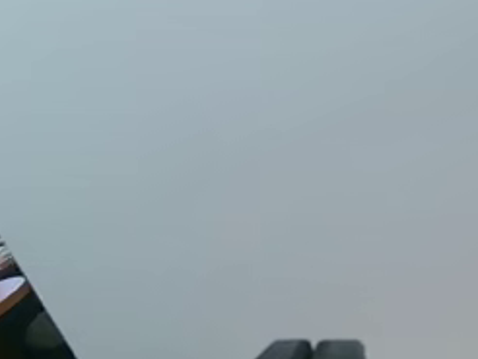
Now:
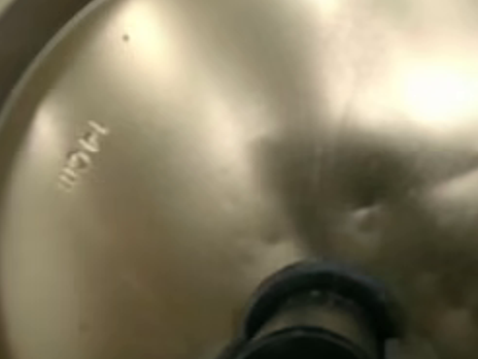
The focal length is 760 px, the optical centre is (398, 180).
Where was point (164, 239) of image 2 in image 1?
out of view
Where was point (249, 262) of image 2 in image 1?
out of view
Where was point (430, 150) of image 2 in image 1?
out of view
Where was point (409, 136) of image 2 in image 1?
out of view
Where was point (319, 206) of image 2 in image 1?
out of view
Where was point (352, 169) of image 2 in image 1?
out of view
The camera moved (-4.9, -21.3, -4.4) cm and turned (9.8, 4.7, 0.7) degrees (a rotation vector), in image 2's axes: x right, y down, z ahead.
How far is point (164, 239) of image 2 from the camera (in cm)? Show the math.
Match in image 1: out of view, so can't triangulate
Estimated depth ≈ 15.0 cm
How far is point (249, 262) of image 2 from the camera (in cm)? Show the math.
Match in image 1: out of view, so can't triangulate
Estimated depth ≈ 15.0 cm
